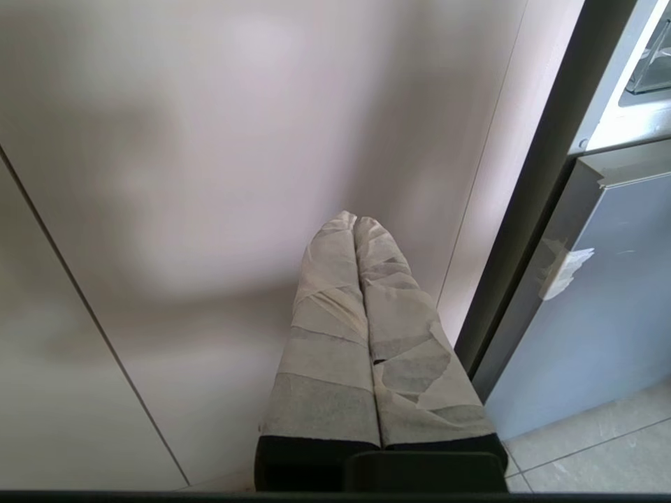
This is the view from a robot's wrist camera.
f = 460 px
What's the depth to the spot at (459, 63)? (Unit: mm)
430
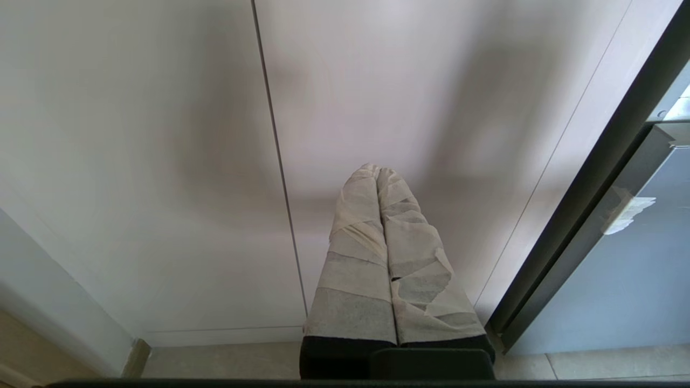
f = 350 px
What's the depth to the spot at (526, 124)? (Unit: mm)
540
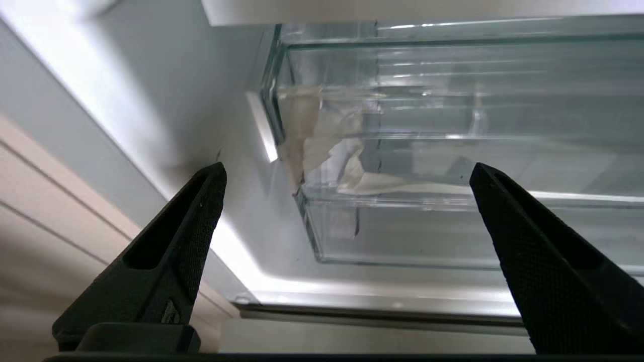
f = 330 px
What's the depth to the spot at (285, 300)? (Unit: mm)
240
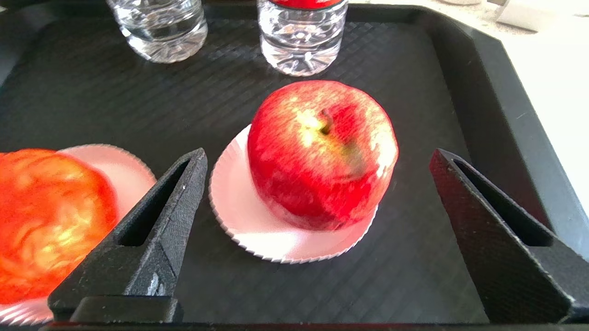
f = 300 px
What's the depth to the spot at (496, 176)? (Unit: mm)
231
